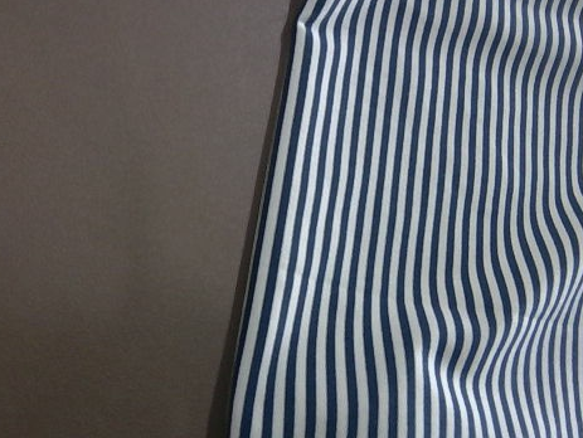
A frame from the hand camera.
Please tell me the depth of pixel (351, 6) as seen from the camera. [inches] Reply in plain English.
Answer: It's 8.9 inches away.
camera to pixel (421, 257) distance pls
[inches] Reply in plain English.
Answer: Maybe 8.7 inches.
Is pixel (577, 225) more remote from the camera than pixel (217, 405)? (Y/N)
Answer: Y
